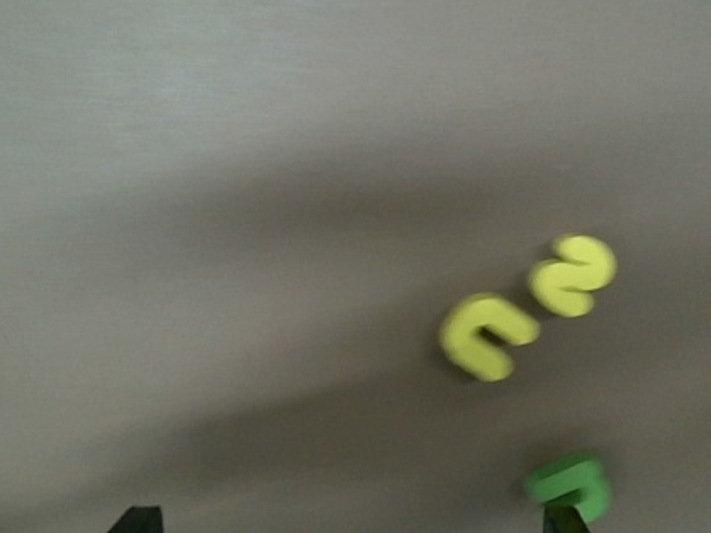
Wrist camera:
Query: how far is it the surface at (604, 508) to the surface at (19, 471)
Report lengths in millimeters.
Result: 194 mm
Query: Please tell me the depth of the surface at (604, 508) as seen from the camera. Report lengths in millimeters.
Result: 227 mm
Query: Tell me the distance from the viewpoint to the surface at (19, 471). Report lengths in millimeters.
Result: 207 mm
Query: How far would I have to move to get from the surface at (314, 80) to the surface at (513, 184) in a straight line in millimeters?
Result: 67 mm
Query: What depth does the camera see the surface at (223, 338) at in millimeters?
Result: 204 mm
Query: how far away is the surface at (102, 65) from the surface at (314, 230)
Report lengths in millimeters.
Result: 74 mm
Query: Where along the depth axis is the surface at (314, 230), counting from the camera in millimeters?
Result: 199 mm
